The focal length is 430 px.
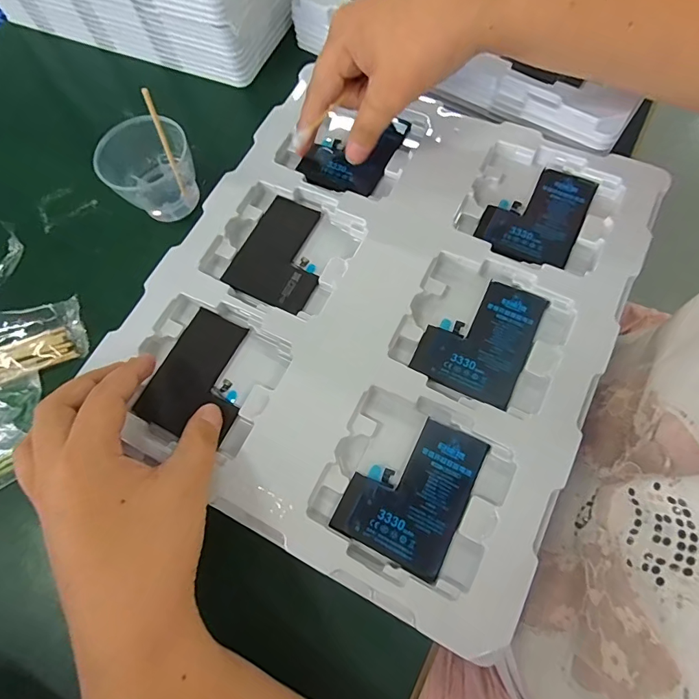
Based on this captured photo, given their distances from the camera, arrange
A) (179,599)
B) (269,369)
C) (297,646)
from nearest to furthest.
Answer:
(179,599) → (297,646) → (269,369)

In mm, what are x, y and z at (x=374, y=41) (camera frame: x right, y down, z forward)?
(14, -175, 247)

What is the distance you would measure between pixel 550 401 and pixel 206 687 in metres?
0.211

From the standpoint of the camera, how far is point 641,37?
235 millimetres

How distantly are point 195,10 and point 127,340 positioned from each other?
0.260 meters

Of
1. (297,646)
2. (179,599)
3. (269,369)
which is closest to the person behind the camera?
(179,599)

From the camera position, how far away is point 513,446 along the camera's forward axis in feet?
0.776

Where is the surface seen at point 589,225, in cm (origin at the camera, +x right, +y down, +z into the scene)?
(15.8, -8.2, 28.7)

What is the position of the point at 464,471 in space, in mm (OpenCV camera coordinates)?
(63, 67, 239)

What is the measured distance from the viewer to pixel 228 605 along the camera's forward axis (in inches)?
8.60

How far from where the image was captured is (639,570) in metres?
0.186

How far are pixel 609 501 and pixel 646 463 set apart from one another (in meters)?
0.026

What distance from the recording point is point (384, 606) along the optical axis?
21.8 cm

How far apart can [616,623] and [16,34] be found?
67.2 centimetres

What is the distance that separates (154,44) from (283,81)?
113 millimetres

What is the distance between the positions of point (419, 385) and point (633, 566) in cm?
12.8

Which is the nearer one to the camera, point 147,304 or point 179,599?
point 179,599

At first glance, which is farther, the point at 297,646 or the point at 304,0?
the point at 304,0

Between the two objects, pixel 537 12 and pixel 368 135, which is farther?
pixel 368 135

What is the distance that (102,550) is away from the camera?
0.171 meters

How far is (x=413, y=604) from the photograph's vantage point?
21.4cm

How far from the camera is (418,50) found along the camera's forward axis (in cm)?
24.2

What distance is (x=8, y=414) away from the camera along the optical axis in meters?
0.273
